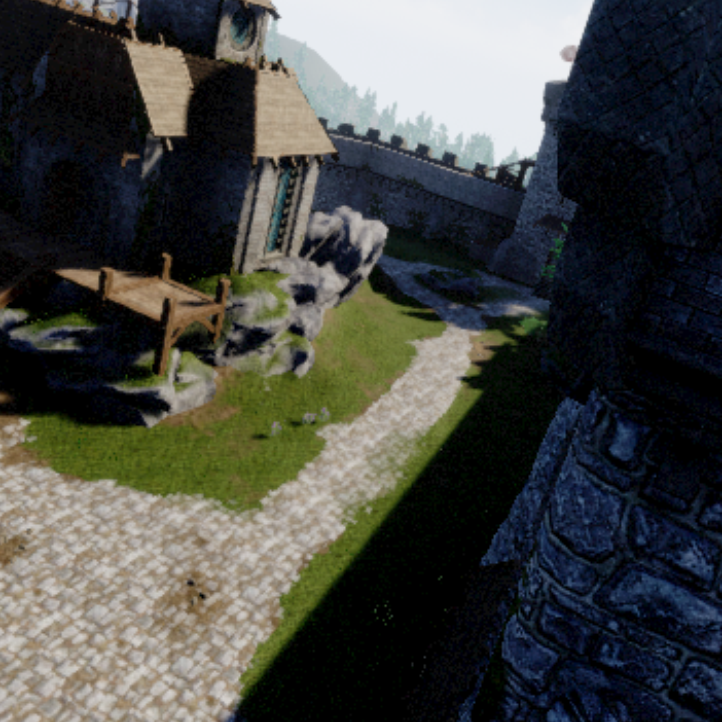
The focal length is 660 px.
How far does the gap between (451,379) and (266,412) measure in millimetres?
11186

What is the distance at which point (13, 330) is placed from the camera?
1020 inches

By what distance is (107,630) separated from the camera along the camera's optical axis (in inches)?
750

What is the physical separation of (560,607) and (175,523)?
58.8ft

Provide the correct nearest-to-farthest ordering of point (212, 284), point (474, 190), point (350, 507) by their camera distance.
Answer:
1. point (350, 507)
2. point (212, 284)
3. point (474, 190)

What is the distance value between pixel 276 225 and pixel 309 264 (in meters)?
2.92

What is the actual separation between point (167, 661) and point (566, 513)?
15.0m

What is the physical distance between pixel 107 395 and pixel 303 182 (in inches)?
531

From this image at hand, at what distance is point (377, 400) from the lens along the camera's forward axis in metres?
32.2

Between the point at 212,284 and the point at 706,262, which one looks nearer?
the point at 706,262

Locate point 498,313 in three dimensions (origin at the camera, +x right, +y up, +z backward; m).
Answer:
(10.13, 3.57, -47.00)

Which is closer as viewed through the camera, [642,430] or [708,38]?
[708,38]

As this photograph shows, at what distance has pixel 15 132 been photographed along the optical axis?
33.7m

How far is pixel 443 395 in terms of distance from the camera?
34208 millimetres

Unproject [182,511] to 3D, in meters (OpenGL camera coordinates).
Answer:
(-5.56, -4.61, -23.26)

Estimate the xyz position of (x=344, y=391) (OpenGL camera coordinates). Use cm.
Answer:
(-61, -126, -3212)

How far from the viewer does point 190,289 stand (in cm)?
2892

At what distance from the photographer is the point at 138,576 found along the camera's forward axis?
814 inches

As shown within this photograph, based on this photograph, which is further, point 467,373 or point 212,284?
point 467,373

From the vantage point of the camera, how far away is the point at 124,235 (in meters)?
28.8

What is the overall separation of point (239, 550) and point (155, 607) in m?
3.04

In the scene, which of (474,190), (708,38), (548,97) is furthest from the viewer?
(474,190)

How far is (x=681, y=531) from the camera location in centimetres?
586
